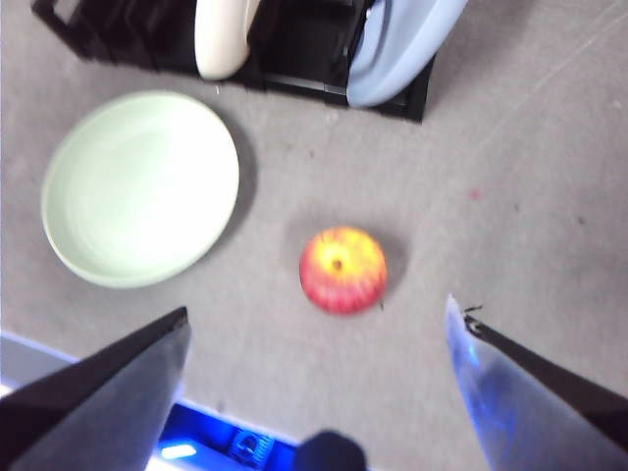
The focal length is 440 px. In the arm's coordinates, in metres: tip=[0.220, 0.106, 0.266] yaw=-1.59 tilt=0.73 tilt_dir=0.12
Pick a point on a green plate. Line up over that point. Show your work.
Green plate: pixel (142, 179)
Spot straight below the gripper: (356, 367)
Error right in the image ≈ -0.214 m
Error up in the image ≈ 0.183 m
Image right, in the arm's axes = (cos(yaw), sin(yaw)) = (cos(-1.59), sin(-1.59)) = (-0.019, -1.000)
Image up, in the arm's axes = (-sin(yaw), cos(yaw)) = (1.000, -0.019)
Move = error right · image right + error up · image up = -0.214 · (-0.019, -1.000) + 0.183 · (1.000, -0.019) = (0.187, 0.211) m
Goal = tip + move = (0.220, 0.106) + (0.187, 0.211) = (0.407, 0.317) m
Distance to move = √(0.187² + 0.211²) = 0.282 m
Lined up before moving (within 0.02 m)? 0.282 ≥ 0.02, so no
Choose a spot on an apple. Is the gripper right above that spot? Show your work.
Apple: pixel (343, 272)
Spot straight below the gripper: (356, 367)
Error right in the image ≈ -0.006 m
Error up in the image ≈ 0.067 m
Image right, in the arm's axes = (cos(yaw), sin(yaw)) = (cos(-1.59), sin(-1.59)) = (-0.019, -1.000)
Image up, in the arm's axes = (-sin(yaw), cos(yaw)) = (1.000, -0.019)
Move = error right · image right + error up · image up = -0.006 · (-0.019, -1.000) + 0.067 · (1.000, -0.019) = (0.067, 0.005) m
Goal = tip + move = (0.220, 0.106) + (0.067, 0.005) = (0.287, 0.111) m
Distance to move = √(0.067² + 0.005²) = 0.067 m
Lined up (within 0.02 m)? 0.067 ≥ 0.02, so no
